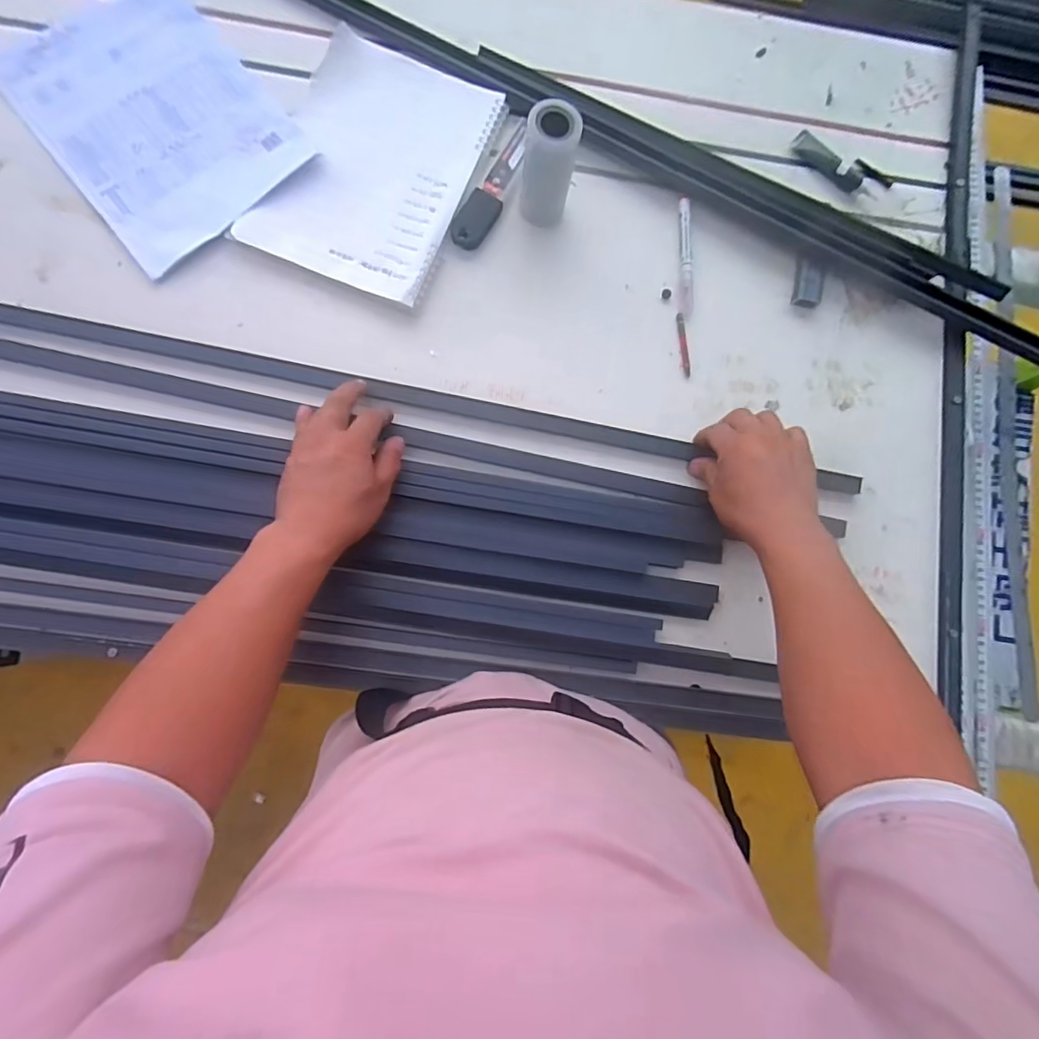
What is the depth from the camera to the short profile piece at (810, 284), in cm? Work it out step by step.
Edge pixels: (812, 259), (803, 309)
True size parallel to the image plane ≈ 5.3 cm
Size in pixels = √((812 - 803)² + (309 - 259)²) = 51 px
Focal length ≈ 550 px
Depth = focal length × true size / size in pixels = 550 × 5.3 / 51 = 57.2 cm
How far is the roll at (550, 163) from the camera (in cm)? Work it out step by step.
Edge pixels: (559, 99), (538, 226)
True size parallel to the image plane ≈ 12.5 cm
Size in pixels = √((559 - 538)² + (226 - 99)²) = 129 px
Depth = focal length × true size / size in pixels = 550 × 12.5 / 129 = 53.3 cm
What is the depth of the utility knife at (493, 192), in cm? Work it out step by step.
Edge pixels: (526, 120), (451, 241)
True size parallel to the image plane ≈ 14.8 cm
Size in pixels = √((526 - 451)² + (241 - 120)²) = 142 px
Depth = focal length × true size / size in pixels = 550 × 14.8 / 142 = 57.3 cm
